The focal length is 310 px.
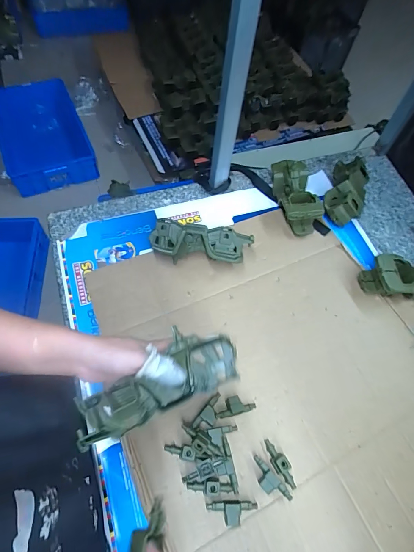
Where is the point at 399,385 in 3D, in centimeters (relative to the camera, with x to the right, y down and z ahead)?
(32.5, 18.5, 53.0)

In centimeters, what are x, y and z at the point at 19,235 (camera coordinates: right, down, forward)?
(-82.9, -17.8, 138.3)

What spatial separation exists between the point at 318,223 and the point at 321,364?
30.0 cm

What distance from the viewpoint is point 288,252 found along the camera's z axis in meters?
0.645

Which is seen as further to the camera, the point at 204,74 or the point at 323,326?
the point at 204,74

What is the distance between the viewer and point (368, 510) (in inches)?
17.42

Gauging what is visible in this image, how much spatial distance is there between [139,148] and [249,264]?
4.669 ft

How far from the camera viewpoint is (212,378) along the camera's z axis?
357mm

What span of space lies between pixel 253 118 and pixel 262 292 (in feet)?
4.116

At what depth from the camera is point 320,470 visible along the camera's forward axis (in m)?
0.462

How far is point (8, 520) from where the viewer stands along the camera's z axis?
20.7cm

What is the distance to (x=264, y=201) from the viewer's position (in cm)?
71.4

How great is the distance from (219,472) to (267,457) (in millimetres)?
77

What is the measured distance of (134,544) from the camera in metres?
0.254

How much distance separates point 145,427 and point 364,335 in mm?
407

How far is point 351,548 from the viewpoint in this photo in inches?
16.64

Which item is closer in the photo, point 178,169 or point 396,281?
point 396,281

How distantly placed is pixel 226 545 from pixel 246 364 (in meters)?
0.240

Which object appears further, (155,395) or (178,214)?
(178,214)

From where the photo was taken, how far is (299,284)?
60.8cm

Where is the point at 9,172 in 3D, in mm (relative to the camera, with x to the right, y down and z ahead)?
(-889, -464, 1411)

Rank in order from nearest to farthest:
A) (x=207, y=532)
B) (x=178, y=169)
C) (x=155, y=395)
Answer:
(x=155, y=395), (x=207, y=532), (x=178, y=169)

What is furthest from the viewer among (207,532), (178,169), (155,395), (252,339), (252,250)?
(178,169)
